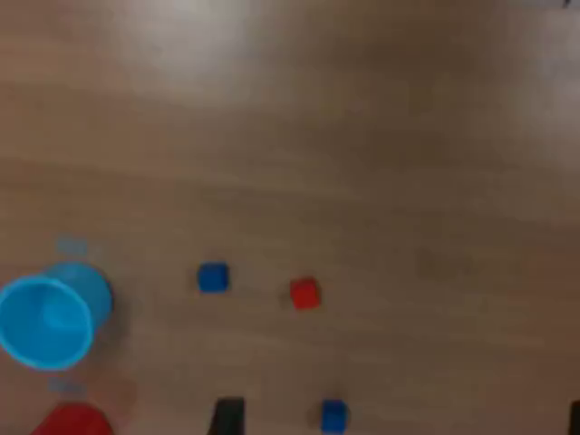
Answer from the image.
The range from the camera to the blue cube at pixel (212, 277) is 0.564 m.
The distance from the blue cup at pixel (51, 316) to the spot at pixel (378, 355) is 0.360 m.
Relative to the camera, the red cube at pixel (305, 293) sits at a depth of 0.568 m.
